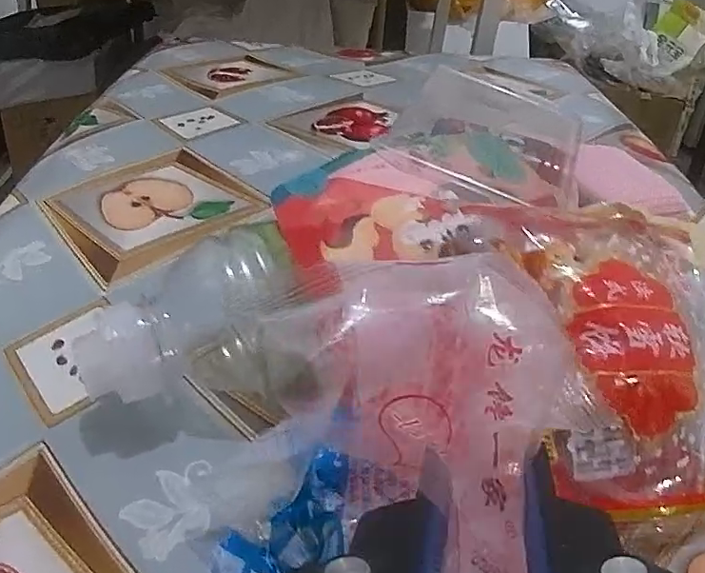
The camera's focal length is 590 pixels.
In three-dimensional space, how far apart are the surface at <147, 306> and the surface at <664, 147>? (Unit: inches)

Measured in 3D, the distance from the surface at <147, 306> to the surface at <664, 147> is 63.5 inches.

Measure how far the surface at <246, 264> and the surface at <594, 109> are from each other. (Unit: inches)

In the real scene, the surface at <246, 264> and the surface at <594, 109> are separated by 20.7 inches, point to point.

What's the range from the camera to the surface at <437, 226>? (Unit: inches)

Seen from the camera, the surface at <437, 226> lies at a depth of 10.0 inches.

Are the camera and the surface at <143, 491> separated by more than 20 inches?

No

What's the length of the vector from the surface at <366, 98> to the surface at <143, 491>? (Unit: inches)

A string stretched from the surface at <366, 98> to the surface at <143, 491> would measure 18.5 inches.

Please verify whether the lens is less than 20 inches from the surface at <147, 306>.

Yes

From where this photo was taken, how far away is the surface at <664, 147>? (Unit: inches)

Measured from the camera, the surface at <664, 147> is 57.7 inches away.

